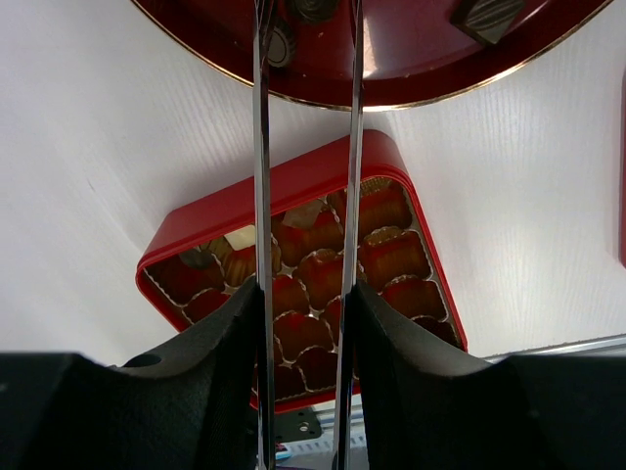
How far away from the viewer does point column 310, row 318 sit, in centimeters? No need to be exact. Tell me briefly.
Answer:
Its depth is about 31 cm.
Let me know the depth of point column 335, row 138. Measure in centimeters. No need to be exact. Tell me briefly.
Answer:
Estimated at 25 cm.
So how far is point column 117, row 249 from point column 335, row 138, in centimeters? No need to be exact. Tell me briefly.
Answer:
Just about 19 cm.
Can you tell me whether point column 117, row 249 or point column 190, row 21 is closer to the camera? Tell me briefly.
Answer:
Point column 190, row 21 is closer.
